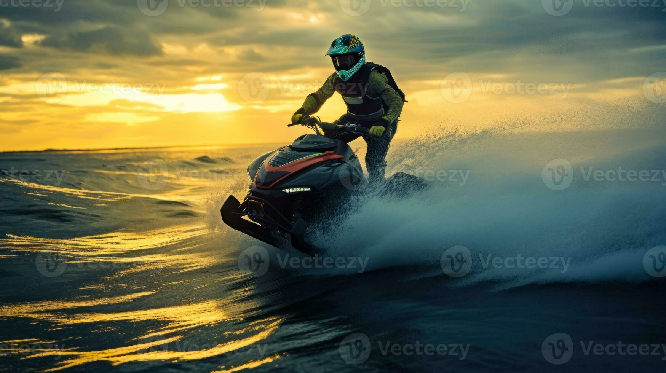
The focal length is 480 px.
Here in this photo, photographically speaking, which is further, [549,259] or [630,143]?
[630,143]

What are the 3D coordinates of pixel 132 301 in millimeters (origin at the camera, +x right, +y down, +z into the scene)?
(-2025, 1165, 4828)

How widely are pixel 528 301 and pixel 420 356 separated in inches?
53.8

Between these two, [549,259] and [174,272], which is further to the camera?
[174,272]

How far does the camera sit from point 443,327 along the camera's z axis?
3.35 meters

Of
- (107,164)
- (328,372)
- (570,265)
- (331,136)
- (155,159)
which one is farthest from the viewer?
(155,159)

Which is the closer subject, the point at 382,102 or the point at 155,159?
the point at 382,102

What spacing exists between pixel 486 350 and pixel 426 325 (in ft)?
1.79

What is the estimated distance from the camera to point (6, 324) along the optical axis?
4113 millimetres

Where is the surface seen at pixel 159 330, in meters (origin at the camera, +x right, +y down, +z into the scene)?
(-1.37, 1.14, 3.76)

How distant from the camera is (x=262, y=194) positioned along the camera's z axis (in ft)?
17.2

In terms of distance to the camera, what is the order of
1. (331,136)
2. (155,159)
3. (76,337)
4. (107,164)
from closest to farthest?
(76,337) → (331,136) → (107,164) → (155,159)

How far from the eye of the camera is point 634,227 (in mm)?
4602

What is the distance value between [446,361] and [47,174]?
2601 centimetres

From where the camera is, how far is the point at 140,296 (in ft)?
16.4

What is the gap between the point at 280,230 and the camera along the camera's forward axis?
5.16m

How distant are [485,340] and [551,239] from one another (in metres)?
2.14

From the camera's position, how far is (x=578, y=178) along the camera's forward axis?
567cm

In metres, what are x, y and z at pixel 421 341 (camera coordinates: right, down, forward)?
(0.58, 1.01, 3.11)

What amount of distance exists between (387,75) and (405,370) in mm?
4562

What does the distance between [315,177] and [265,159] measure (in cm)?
98

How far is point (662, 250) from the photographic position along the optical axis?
14.2 feet

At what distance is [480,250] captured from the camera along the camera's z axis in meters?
4.99
